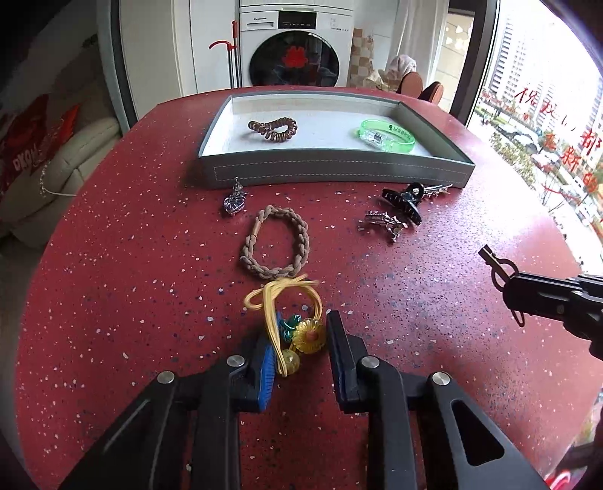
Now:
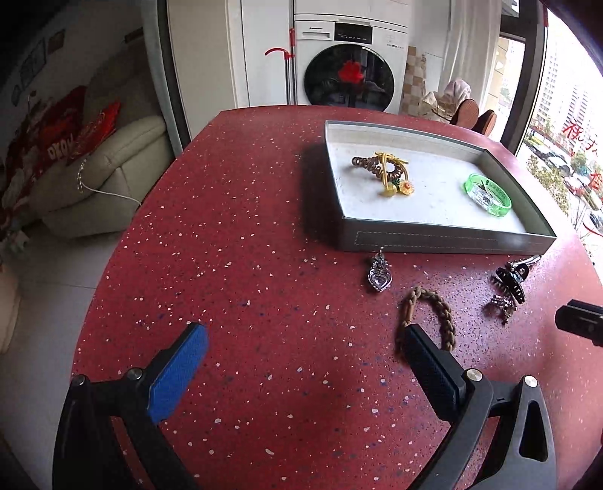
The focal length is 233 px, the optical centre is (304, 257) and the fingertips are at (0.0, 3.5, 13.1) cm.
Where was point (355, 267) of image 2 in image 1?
[218, 200]
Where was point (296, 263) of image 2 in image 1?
[172, 204]
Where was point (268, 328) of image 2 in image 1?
[140, 253]
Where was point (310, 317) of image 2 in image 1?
[171, 241]
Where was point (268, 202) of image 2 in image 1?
[167, 166]
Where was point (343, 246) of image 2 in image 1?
[209, 185]
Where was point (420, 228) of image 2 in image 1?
[279, 155]
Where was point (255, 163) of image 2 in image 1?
[169, 140]
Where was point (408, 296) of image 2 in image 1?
[257, 215]
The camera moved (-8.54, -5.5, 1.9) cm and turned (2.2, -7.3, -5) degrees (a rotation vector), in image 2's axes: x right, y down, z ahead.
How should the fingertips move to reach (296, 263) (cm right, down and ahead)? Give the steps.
In image 1: (172, 204)
Lens distortion: too large to triangulate
Estimated depth ≈ 18.2 cm
Right of the camera = (x − centre x) × depth / focal length = (296 − 304) × 18.2 / 233 = -0.6 cm
Down from the camera = (y − centre y) × depth / focal length = (263 − 257) × 18.2 / 233 = 0.5 cm
From the fingertips = (right, down, depth) − fingertips = (-0.6, 0.5, 18.2) − (0.0, 3.5, 13.1) = (-0.6, -3.0, 5.1) cm
Would the fingertips close on that exact spot? no
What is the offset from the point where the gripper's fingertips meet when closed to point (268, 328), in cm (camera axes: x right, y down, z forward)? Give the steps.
In image 1: (140, 253)
Lens distortion: too large to triangulate
Estimated depth ≈ 14.9 cm
Right of the camera ≈ -2.4 cm
Down from the camera ≈ 4.7 cm
From the fingertips = (right, down, depth) − fingertips = (-2.4, 4.7, 14.9) − (0.0, 3.5, 13.1) = (-2.4, 1.2, 1.8) cm
Would the fingertips close on that exact spot? maybe
